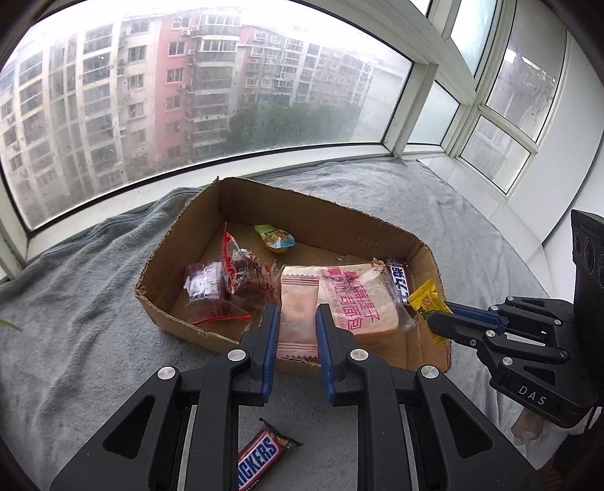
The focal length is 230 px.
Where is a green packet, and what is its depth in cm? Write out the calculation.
Pixel: (278, 239)
Opposite edges: (259, 233), (291, 246)
Size in pixels = √((291 − 259)² + (246 − 233)²) = 35 px
Real size ≈ 3.6 cm
Distance from the camera = focal length × real size ÷ size in pixels = 230 × 3.6 ÷ 35 = 23.7 cm
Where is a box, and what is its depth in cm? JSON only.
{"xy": [328, 232], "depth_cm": 27.0}
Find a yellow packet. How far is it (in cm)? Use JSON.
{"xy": [426, 302], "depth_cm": 15.6}
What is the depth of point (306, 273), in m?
0.210
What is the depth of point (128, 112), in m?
0.188
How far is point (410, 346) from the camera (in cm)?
20.6
